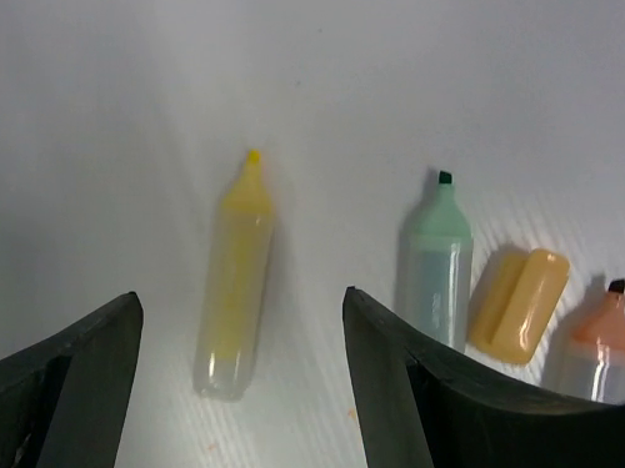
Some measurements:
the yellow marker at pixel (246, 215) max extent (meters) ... 0.105
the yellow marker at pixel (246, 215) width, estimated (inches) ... 0.9
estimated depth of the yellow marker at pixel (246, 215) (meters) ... 0.200
